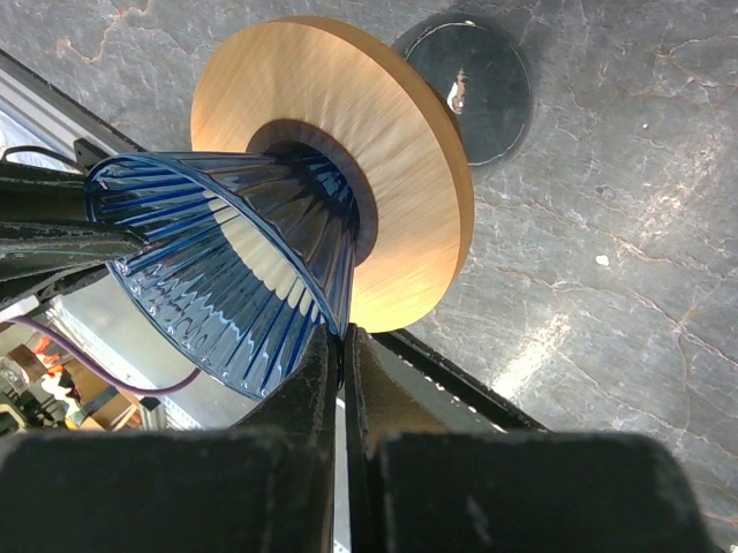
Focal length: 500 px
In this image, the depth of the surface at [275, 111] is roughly 0.17 meters.
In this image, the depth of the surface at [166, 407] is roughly 0.87 meters.
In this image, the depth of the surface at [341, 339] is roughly 0.13 meters.
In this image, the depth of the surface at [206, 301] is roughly 0.19 meters.
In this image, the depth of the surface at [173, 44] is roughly 0.38 meters.
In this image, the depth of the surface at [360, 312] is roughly 0.20 meters.
